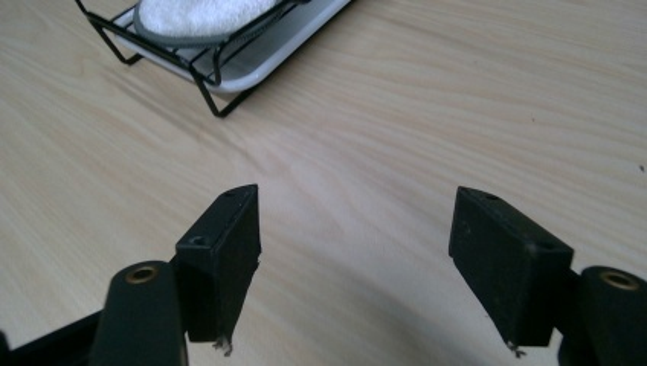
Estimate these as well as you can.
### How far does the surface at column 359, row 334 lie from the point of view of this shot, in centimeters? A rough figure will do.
It's 14 cm away.

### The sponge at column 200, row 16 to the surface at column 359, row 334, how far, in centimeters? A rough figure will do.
~18 cm

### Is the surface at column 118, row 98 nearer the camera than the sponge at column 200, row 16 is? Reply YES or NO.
NO

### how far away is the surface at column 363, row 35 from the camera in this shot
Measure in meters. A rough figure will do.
Close to 0.24 m.

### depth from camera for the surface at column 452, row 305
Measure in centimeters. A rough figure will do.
It's roughly 14 cm from the lens.

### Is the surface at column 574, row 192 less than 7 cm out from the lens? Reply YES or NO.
NO

